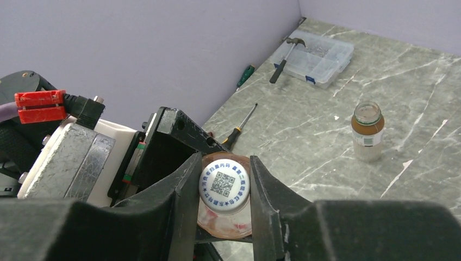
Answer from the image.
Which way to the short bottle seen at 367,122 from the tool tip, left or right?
right

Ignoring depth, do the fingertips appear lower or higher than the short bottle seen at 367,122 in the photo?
lower

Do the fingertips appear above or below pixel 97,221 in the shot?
above

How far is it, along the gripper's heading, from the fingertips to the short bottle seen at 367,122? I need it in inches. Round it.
7 in

